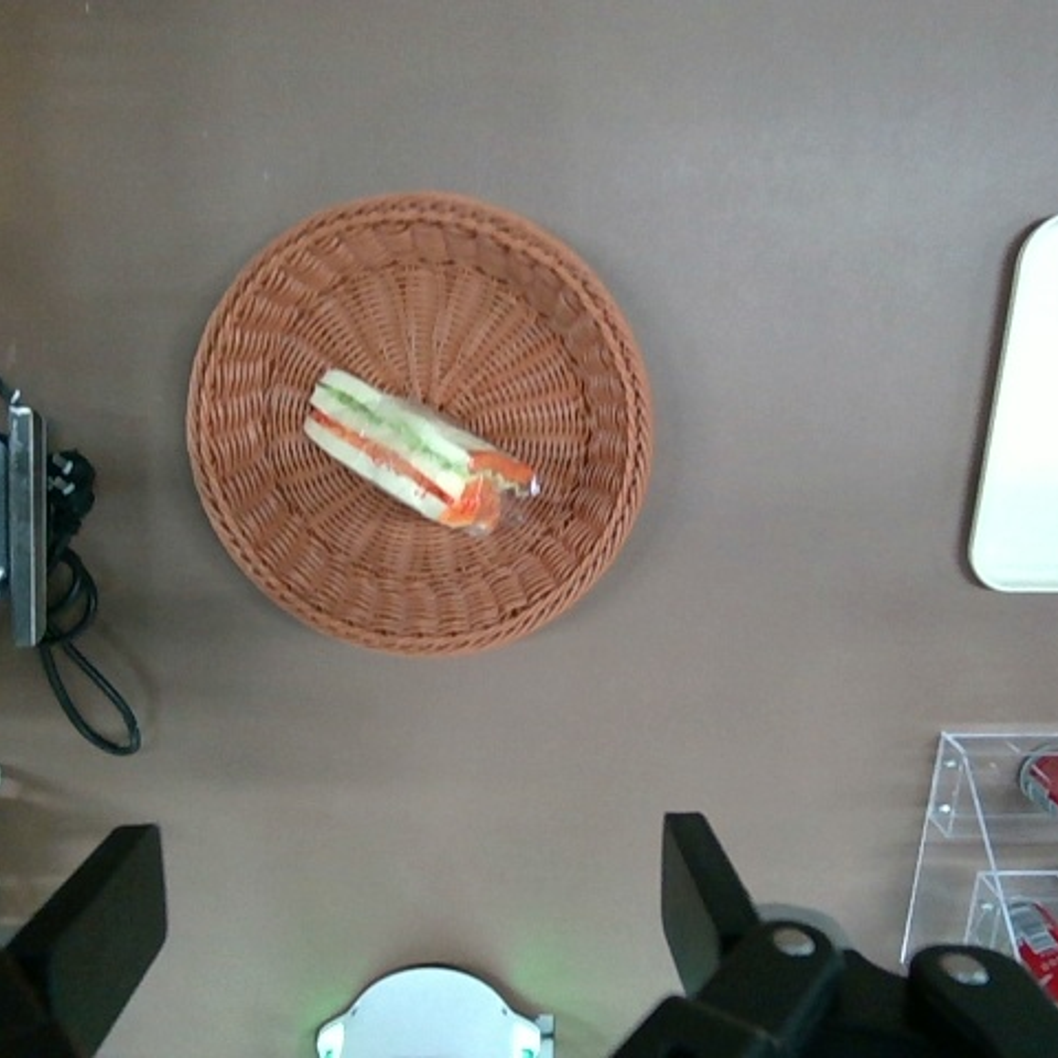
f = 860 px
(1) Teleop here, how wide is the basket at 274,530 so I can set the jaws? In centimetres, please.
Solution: 29.8 cm
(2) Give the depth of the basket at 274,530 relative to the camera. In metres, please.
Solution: 0.581 m
